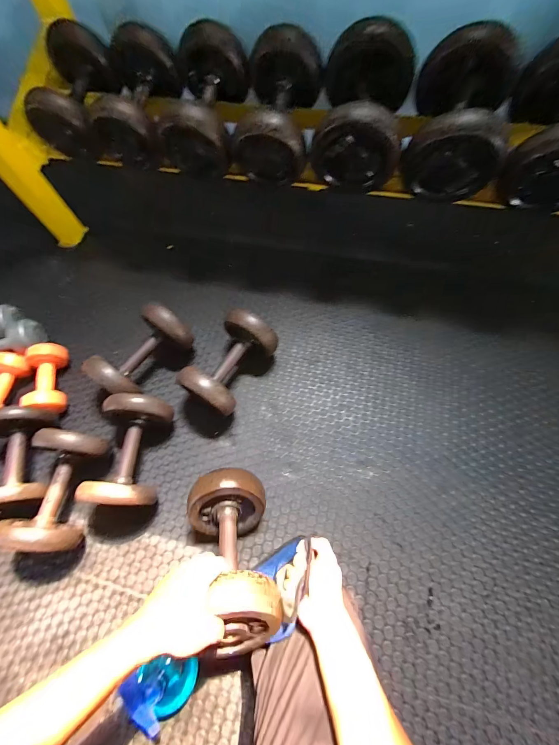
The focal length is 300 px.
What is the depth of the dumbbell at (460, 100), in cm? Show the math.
Edge pixels: (484, 20), (445, 201)
Real size ≈ 35.1 cm
Size in the image = √((484 − 445)² + (201 − 20)²) = 185 px
Depth = focal length × real size / size in the image = 300 × 35.1 / 185 = 56.9 cm
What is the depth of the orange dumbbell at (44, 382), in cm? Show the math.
Edge pixels: (44, 342), (44, 410)
Real size ≈ 16.6 cm
Size in the image = 410 − 342 = 68 px
Depth = focal length × real size / size in the image = 300 × 16.6 / 68 = 73.2 cm
